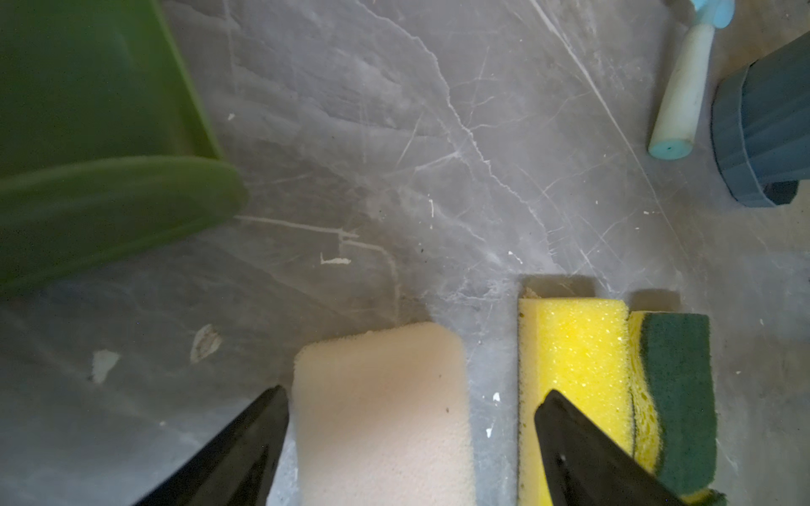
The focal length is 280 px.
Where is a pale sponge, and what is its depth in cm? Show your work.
Location: (381, 397)
Edge pixels: (294, 425), (468, 413)
Size in the image = √((468 - 294)² + (425 - 413)²) = 174 px
True size ≈ 7.2 cm
Distance from the camera = focal length · true size / size in the image = 280 · 7.2 / 174 = 11.6 cm
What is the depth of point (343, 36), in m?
0.136
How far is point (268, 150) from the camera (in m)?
0.122
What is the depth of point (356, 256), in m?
0.134
